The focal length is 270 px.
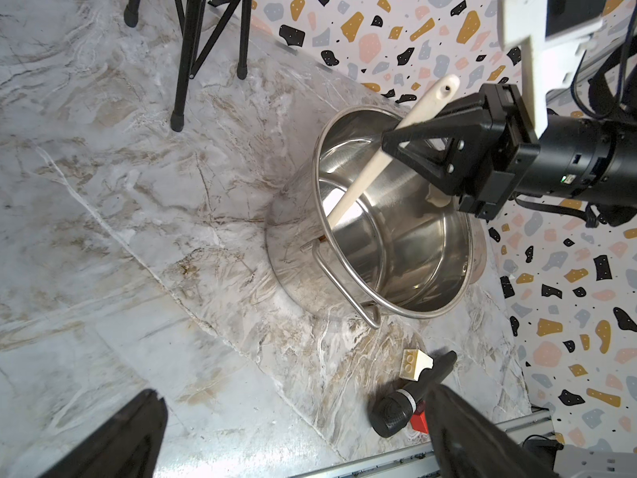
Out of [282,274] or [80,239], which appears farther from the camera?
[282,274]

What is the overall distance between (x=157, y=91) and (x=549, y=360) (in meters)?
0.987

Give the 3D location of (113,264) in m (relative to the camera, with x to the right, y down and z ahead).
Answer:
(-0.242, 0.028, 0.294)

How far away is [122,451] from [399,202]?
499 millimetres

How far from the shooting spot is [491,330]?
65.7cm

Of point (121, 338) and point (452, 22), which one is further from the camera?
point (452, 22)

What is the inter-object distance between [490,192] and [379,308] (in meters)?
0.147

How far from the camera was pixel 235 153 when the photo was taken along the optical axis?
428 millimetres

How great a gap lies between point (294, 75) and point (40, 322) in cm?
55.1

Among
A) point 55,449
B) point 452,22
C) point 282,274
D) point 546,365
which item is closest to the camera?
point 55,449

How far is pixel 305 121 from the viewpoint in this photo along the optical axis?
535 millimetres

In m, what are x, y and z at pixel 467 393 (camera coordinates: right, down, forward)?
(0.295, 0.290, 0.553)

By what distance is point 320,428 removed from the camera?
0.371 m

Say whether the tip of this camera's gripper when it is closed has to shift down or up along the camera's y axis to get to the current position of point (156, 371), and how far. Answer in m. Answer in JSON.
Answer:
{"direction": "down", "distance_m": 0.088}

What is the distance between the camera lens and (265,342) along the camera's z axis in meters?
0.364

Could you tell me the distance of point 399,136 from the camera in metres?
0.248

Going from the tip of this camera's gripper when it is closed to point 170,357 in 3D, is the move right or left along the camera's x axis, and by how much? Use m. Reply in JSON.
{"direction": "left", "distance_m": 0.167}

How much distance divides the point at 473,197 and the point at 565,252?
26.49 inches

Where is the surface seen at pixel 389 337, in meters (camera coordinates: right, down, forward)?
(0.125, 0.167, 0.488)

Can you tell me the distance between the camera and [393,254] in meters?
0.527

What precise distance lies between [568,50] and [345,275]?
0.706 ft

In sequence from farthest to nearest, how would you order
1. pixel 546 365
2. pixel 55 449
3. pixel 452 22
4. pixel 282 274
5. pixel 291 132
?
pixel 546 365 → pixel 452 22 → pixel 291 132 → pixel 282 274 → pixel 55 449

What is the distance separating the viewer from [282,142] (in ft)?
1.602

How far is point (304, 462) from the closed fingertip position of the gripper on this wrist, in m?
0.339

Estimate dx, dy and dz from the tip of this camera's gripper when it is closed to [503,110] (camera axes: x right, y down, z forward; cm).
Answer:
(14.7, -14.5, 12.8)

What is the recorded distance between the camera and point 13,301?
23.9cm

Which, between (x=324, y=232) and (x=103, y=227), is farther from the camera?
(x=103, y=227)
